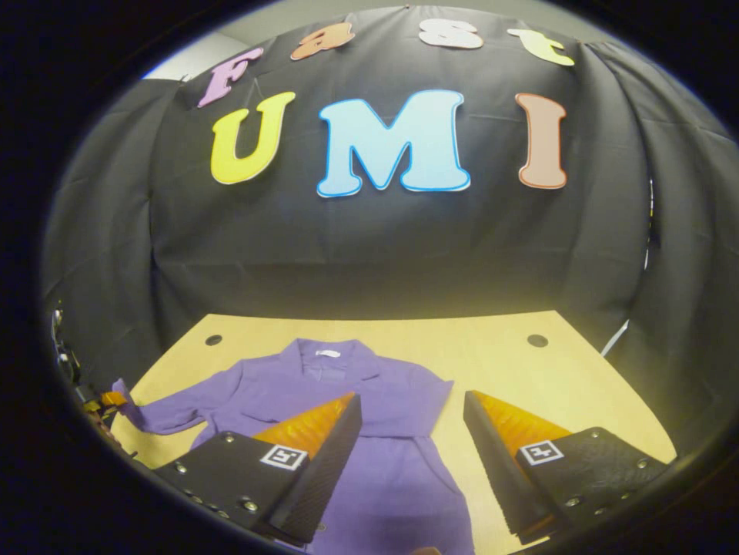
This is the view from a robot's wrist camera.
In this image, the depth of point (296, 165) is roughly 52.4 centimetres.
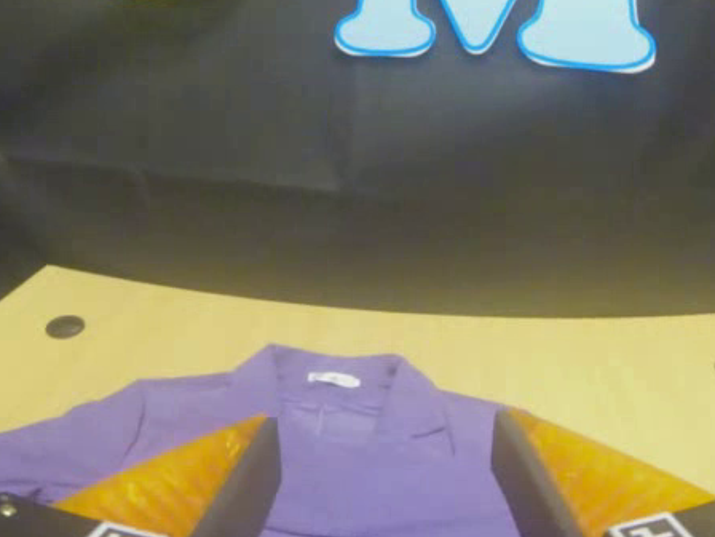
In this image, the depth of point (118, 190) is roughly 63.6 centimetres.
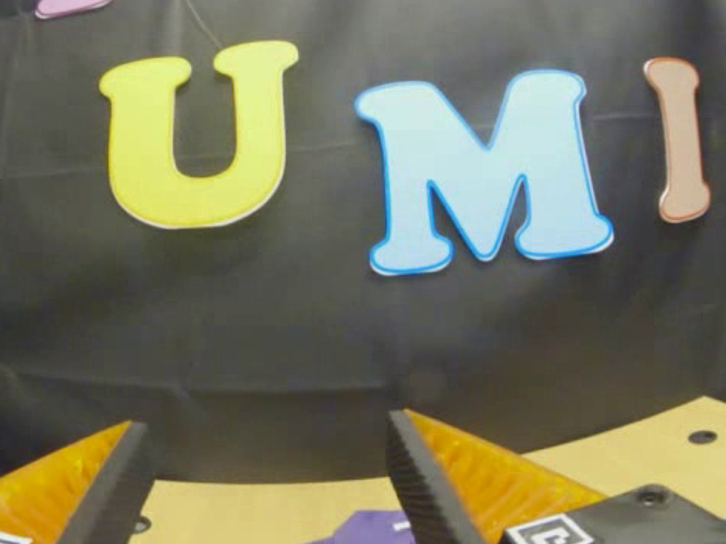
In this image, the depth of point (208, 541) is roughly 52.4 centimetres.
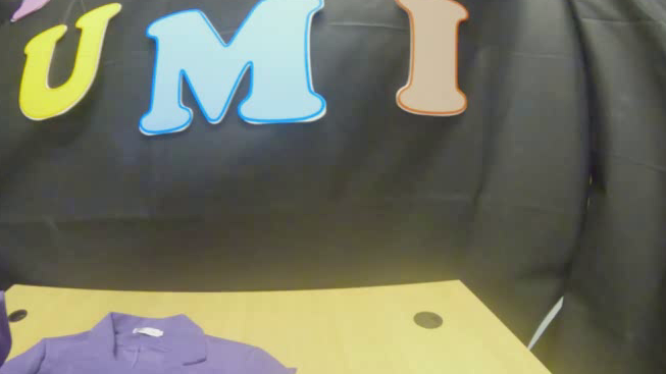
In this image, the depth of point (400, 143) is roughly 57.1 centimetres.
